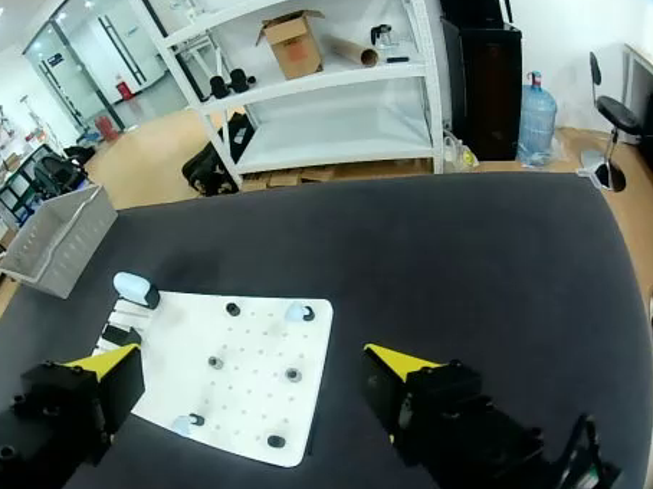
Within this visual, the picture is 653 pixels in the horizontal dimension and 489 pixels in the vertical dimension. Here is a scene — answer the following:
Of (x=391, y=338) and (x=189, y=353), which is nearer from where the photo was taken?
(x=391, y=338)

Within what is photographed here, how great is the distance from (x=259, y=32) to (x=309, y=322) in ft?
5.442

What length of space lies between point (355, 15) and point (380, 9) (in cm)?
13.7

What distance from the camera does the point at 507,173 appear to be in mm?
354

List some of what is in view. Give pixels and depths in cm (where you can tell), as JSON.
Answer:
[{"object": "case", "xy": [133, 286], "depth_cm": 30.0}, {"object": "box", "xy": [56, 238]}]

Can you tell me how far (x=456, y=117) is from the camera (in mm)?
1426

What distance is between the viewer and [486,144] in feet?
4.396

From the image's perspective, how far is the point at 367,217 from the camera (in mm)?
357

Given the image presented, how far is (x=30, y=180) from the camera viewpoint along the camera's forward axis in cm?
190.9

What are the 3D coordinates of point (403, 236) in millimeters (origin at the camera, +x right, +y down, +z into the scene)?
(85, -9, 328)

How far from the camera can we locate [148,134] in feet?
9.624

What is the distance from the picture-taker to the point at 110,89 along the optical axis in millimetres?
2881

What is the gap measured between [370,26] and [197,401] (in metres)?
1.702

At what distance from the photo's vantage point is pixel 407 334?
0.258m

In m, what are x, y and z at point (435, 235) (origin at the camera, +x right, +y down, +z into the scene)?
(0.120, -0.010, 0.320)

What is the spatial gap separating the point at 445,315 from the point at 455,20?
1422 millimetres

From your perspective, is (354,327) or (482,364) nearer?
(482,364)

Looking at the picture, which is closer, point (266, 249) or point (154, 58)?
point (266, 249)
